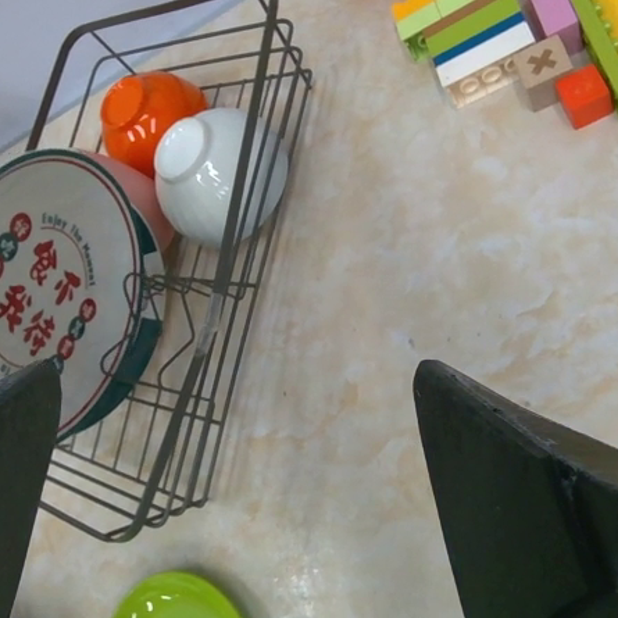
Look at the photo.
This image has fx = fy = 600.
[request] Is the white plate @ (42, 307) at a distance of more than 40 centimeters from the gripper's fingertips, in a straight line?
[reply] No
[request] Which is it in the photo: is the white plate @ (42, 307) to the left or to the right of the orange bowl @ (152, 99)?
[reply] Left
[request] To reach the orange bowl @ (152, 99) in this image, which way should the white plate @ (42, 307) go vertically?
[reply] Up
